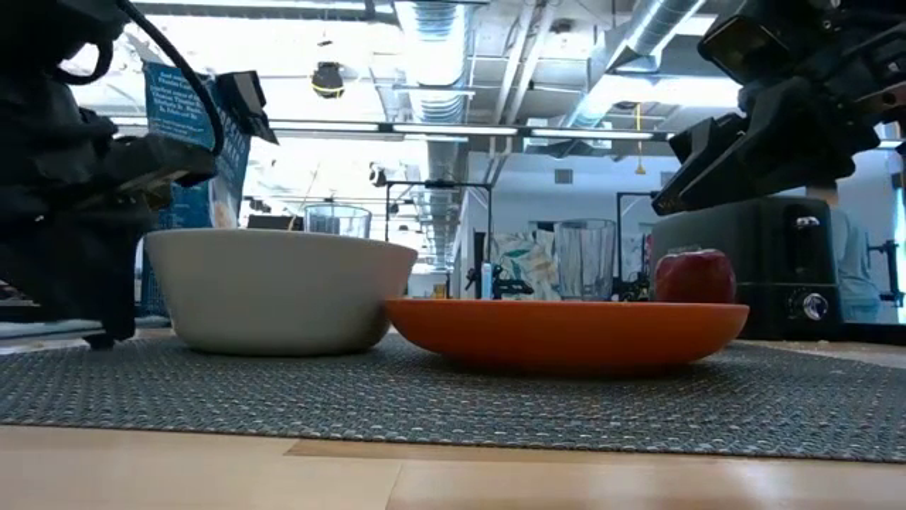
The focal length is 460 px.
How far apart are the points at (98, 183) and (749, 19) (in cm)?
36.5
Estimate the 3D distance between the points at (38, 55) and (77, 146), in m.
0.050
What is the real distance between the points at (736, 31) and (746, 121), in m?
0.057
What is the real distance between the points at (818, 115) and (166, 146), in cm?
33.7
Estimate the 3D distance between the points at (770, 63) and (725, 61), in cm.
2.8
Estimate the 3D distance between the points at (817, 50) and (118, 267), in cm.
42.8
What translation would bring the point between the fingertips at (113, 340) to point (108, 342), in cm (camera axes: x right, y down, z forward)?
-0.4, 0.1, 0.0
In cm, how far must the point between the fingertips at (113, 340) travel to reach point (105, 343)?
0.4
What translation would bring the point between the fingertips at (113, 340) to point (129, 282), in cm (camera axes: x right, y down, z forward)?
0.6, -3.6, 0.5
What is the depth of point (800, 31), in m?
0.257
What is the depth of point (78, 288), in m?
0.263
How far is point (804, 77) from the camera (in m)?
0.230
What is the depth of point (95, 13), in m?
0.230
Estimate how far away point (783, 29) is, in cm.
25.9
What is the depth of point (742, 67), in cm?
29.4
